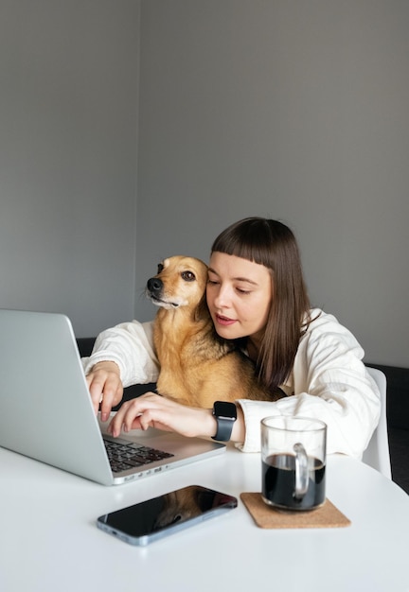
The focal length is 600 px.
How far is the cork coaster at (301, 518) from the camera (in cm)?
69.2
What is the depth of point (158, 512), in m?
0.681
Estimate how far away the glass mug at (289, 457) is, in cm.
71.0
